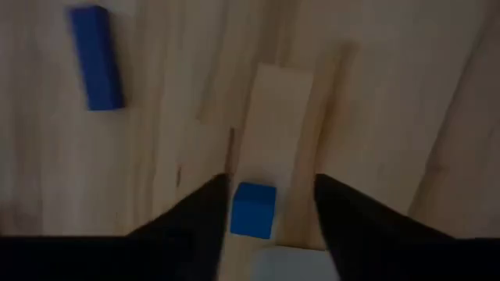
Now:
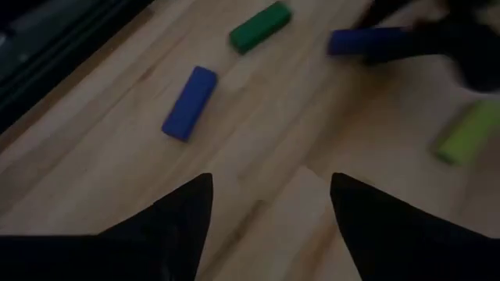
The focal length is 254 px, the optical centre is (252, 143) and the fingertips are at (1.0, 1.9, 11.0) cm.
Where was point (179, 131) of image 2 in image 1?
[106, 102]
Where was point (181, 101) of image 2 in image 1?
[87, 65]
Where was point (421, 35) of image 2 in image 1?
out of view
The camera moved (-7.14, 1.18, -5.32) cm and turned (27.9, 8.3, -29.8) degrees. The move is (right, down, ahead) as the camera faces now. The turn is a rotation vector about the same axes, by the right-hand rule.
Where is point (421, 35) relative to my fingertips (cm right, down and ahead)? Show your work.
In image 1: out of view, so can't triangulate
Depth by eye ≈ 22.2 cm
Right of the camera ≈ 15.0 cm
Down from the camera ≈ -9.6 cm
Offset = (right, down, depth) - fingertips = (15.0, -9.6, 22.2) - (1.0, 1.9, 11.0) = (14.0, -11.5, 11.2) cm
If I closed now, would that point be between the fingertips? no
